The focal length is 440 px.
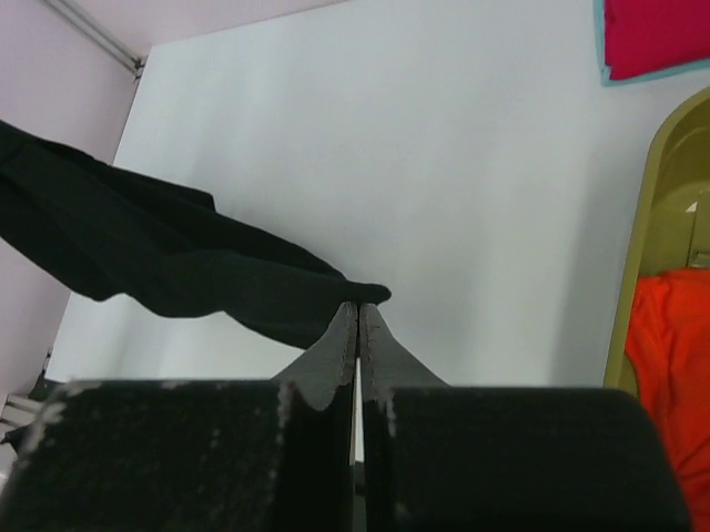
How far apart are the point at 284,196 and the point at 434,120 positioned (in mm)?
242

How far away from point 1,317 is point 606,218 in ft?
3.265

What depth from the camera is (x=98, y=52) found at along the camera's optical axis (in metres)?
0.924

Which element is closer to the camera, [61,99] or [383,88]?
[383,88]

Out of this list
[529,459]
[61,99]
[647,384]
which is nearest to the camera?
[529,459]

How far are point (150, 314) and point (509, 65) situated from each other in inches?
25.60

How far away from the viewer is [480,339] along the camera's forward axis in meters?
0.495

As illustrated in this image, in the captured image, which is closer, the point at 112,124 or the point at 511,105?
the point at 511,105

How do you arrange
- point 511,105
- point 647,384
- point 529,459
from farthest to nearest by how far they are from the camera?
point 511,105
point 647,384
point 529,459

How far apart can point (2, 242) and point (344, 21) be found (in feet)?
2.381

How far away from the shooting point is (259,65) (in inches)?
29.23

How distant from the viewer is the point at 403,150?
1.943ft

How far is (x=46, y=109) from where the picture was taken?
0.840 m

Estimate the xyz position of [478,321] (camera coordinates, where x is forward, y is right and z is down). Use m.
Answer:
(0.500, 0.137, 0.061)

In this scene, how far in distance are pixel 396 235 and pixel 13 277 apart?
74.0 cm

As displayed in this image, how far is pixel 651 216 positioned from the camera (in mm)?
456

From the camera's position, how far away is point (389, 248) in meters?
0.565

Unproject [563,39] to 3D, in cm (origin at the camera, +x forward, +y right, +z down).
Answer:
(54.5, 25.8, -29.2)

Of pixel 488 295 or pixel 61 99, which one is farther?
pixel 61 99

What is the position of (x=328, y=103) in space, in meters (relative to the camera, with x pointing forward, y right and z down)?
(0.662, -0.048, -0.253)

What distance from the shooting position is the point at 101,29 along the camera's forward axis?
91.4 cm

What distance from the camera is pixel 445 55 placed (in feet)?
1.980

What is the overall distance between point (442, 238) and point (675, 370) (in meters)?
0.272
